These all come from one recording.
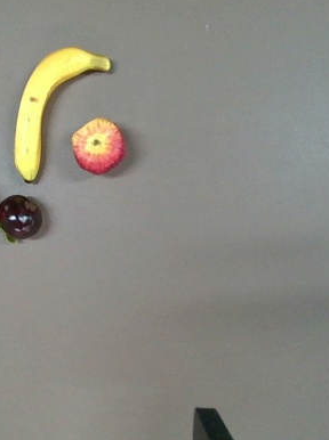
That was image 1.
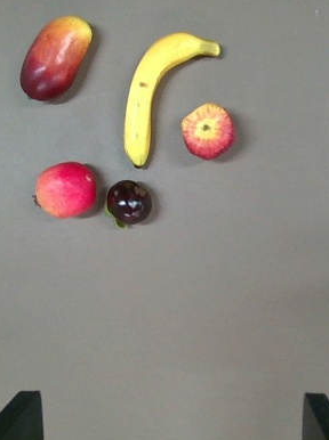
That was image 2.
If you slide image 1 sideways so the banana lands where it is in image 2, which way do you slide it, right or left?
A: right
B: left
A
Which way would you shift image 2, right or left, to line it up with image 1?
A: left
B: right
A
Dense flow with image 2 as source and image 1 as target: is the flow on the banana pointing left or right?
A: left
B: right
A
